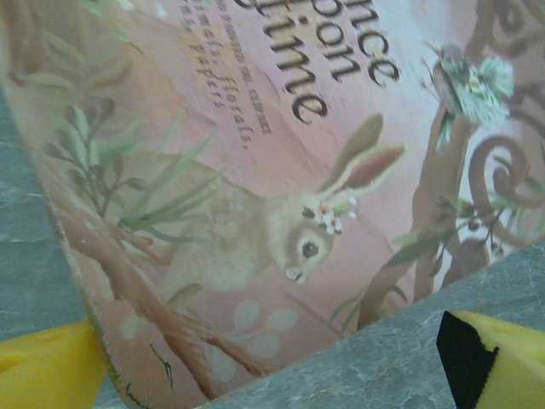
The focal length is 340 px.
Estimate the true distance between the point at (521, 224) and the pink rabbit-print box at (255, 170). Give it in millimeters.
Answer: about 94 mm
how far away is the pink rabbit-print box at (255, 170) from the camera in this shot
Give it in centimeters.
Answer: about 9.0 cm
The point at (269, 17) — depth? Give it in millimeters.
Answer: about 96 mm
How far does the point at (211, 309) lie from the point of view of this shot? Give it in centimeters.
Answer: about 8.3 cm
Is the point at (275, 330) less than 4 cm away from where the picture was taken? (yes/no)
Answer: no
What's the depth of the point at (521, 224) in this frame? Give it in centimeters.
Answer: about 11.3 cm
